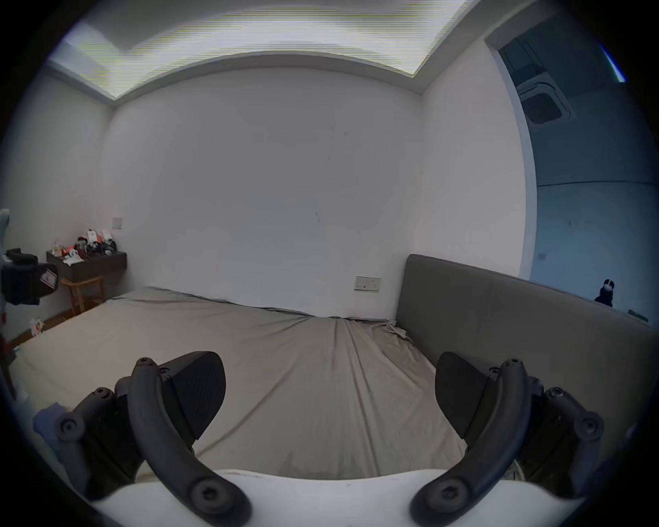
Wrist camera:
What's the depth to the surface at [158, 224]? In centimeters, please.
approx. 107.6 cm

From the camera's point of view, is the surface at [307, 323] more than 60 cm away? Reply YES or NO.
YES

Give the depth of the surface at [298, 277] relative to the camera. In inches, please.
approx. 49.2 in

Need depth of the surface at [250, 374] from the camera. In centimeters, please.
approx. 61.8 cm

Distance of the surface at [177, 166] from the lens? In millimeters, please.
approx. 1026 mm

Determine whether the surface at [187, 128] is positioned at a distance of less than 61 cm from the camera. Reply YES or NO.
NO

